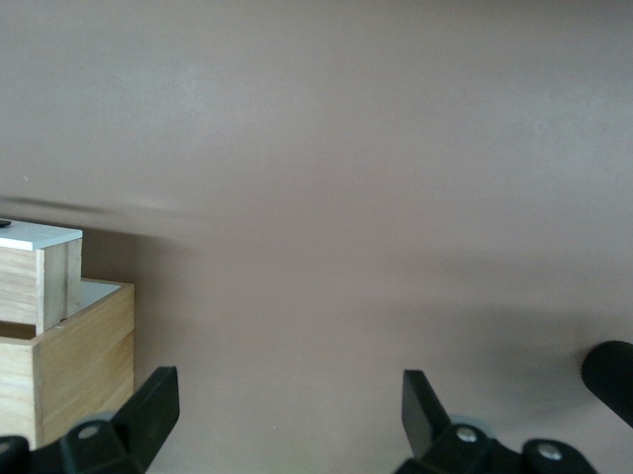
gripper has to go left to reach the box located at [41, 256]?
Yes.
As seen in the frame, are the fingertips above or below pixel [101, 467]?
Above.
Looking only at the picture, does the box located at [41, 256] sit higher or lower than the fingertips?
Higher.
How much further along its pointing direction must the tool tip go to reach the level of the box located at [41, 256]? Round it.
Around 25 centimeters.
